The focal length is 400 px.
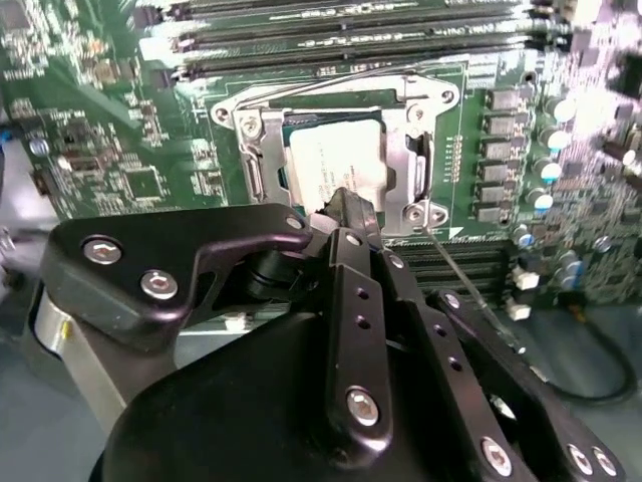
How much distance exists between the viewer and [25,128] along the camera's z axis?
17.7 centimetres

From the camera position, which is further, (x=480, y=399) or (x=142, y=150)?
(x=142, y=150)

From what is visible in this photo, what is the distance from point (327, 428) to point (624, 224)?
7.90 inches

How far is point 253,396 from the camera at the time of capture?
6.6 centimetres

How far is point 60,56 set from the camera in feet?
0.527

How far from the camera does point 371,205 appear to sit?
160 millimetres

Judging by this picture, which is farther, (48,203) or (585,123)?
(48,203)

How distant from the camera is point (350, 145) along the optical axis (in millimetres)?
167

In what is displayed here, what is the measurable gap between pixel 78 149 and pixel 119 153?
17 millimetres

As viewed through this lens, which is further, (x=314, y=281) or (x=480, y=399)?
(x=314, y=281)

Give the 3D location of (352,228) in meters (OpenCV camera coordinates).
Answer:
(0.011, -0.003, 0.135)

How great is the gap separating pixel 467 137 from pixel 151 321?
0.497 feet

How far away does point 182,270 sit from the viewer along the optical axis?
7.9 centimetres

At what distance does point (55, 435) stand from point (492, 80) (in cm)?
25.1

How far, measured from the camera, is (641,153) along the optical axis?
173 millimetres

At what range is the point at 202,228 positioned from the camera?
94 mm

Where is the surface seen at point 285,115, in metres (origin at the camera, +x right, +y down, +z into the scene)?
(-0.014, -0.051, 0.166)

